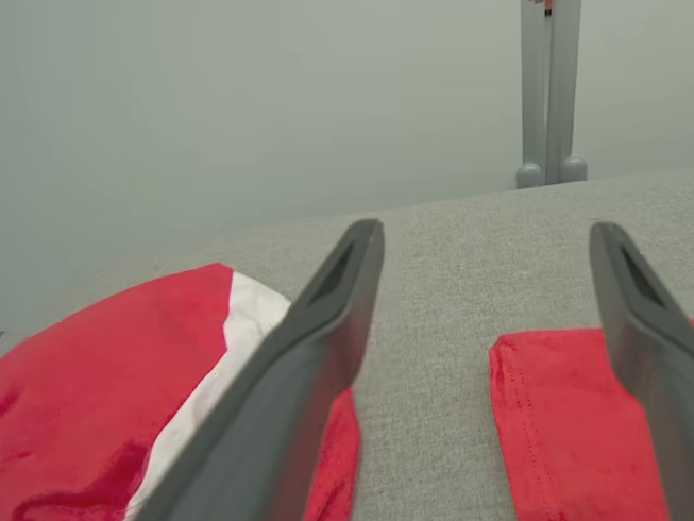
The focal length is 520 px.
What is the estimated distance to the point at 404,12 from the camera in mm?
609

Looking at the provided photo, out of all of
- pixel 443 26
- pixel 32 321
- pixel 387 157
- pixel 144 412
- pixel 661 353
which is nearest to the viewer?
pixel 661 353

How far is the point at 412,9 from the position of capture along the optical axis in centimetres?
60.7

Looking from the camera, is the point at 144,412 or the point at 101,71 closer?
the point at 144,412

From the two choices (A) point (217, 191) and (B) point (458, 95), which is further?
(A) point (217, 191)

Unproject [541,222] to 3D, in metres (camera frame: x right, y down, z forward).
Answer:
(0.148, -0.028, 0.377)

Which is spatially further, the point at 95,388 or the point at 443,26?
the point at 443,26

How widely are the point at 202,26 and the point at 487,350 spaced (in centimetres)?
53.7

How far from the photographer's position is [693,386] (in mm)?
62

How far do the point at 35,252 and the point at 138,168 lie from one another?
212mm

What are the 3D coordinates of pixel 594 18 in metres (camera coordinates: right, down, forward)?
(0.314, -0.313, 0.595)

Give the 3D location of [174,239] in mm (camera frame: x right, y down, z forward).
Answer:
(-238, -33, 815)

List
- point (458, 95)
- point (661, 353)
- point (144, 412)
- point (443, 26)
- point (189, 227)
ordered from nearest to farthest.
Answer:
point (661, 353) < point (144, 412) < point (443, 26) < point (458, 95) < point (189, 227)

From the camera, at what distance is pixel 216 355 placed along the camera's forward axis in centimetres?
27.9

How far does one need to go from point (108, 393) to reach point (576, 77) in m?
0.638

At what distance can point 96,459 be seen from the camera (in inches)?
9.87

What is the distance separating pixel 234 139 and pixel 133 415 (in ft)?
1.697

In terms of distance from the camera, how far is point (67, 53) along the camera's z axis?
26.11 inches

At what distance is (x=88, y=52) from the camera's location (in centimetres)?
66.2

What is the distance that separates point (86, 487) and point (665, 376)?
0.245m

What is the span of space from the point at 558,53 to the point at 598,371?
0.530 m

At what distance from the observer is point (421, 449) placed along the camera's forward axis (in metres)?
0.252

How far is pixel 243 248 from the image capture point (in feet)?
1.463
